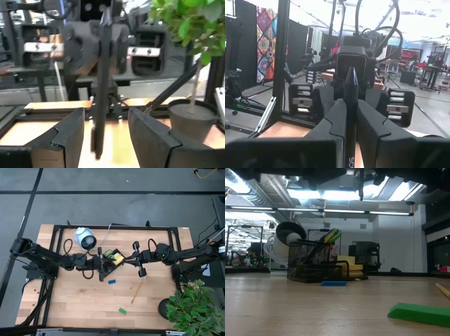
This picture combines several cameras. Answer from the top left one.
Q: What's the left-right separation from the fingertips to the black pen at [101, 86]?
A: 0.3cm to the left
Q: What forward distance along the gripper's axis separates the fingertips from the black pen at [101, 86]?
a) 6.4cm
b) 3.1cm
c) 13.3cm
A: b)
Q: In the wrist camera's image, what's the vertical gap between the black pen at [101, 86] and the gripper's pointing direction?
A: 1.0cm up
